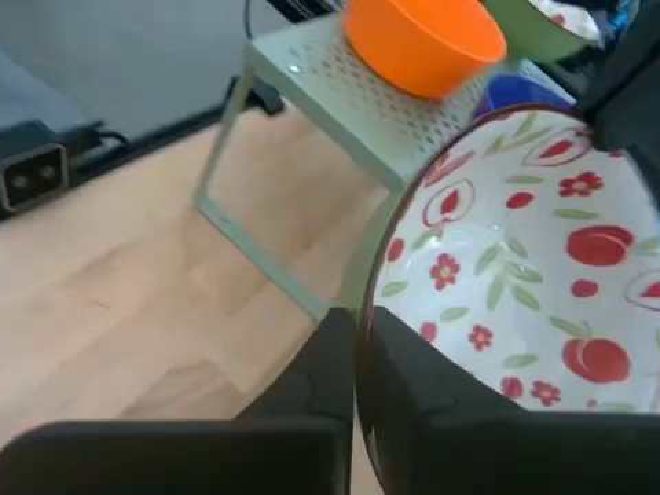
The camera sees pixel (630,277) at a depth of 16 centimetres.
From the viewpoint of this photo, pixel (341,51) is 30 centimetres away.
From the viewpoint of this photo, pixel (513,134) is 13 centimetres away.
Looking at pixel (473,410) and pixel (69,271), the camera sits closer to pixel (473,410).
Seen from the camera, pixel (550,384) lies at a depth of 15 centimetres.
